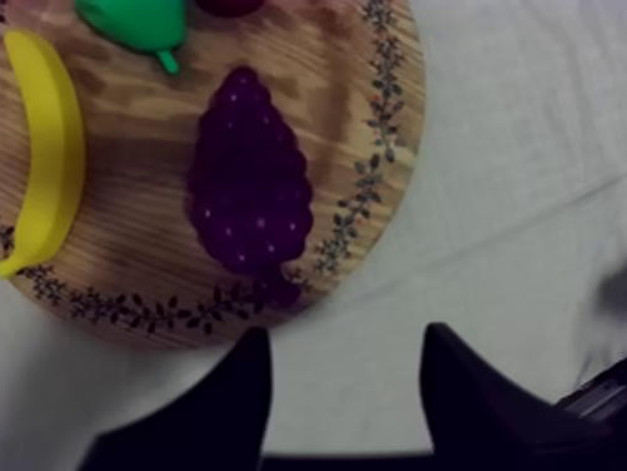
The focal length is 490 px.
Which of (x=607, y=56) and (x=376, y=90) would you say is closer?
(x=376, y=90)

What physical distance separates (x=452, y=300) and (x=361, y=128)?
13.6cm

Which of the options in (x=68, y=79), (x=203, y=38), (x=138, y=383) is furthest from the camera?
(x=138, y=383)

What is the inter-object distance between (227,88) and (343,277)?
0.443 ft

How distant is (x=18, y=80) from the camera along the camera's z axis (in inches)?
9.39

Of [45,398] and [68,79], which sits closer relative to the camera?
[68,79]

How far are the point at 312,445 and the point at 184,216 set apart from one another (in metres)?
0.186

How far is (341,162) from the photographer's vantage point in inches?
11.79

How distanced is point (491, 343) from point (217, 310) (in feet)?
0.662

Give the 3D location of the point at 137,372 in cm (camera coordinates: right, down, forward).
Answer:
(-12.1, 9.3, 30.6)

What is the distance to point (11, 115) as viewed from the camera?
0.266 metres

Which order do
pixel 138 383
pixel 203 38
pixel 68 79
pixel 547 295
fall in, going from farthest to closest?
1. pixel 547 295
2. pixel 138 383
3. pixel 203 38
4. pixel 68 79

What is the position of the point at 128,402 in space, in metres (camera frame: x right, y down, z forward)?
(-0.131, 0.117, 0.308)

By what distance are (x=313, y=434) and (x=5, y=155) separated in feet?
0.943

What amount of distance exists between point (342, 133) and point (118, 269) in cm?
16.5

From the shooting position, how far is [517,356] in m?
0.347

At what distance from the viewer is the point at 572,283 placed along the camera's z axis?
0.347 m

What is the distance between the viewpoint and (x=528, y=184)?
329 mm

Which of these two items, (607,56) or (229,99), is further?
(607,56)

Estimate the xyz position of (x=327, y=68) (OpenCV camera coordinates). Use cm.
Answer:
(0.8, -10.6, 29.4)

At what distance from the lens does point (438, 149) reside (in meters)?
0.316

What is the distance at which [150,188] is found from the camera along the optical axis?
0.290 m

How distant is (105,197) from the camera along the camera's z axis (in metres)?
0.287
